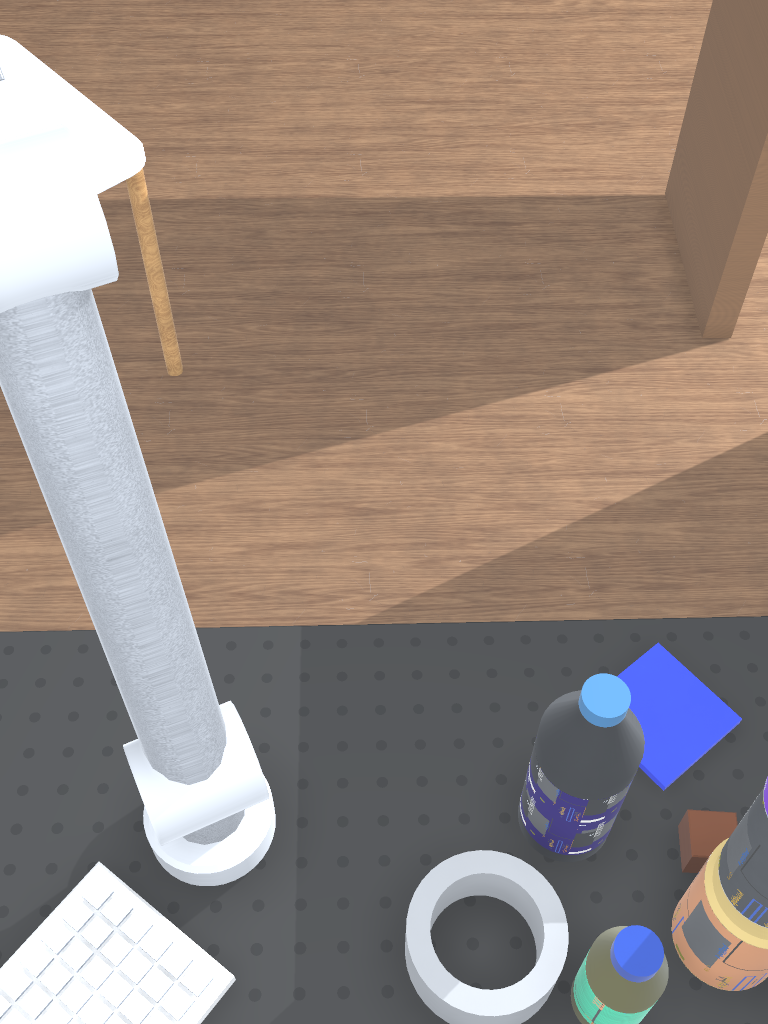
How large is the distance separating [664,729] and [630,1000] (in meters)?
0.242

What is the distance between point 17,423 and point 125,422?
52 mm

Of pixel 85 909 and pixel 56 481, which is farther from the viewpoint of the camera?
pixel 85 909

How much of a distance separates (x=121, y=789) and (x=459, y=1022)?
30.1 cm

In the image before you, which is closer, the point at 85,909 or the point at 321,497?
the point at 85,909

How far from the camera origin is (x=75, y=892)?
0.818 metres

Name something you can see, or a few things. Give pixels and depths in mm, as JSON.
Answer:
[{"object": "cube", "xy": [703, 836], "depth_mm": 822}]

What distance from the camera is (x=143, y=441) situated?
1943mm

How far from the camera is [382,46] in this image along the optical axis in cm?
261.7

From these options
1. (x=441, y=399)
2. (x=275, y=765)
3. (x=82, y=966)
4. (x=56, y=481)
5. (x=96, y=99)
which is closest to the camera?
(x=56, y=481)

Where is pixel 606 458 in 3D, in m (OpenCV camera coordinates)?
(0.370, -0.089, 1.925)

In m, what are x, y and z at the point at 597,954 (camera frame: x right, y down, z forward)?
(0.133, 0.275, 0.721)

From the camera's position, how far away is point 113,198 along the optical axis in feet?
7.570

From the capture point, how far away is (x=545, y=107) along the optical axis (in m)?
2.486

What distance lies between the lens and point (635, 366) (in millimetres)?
2047

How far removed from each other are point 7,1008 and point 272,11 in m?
2.440

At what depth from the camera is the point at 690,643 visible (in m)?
0.953

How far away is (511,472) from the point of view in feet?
6.258
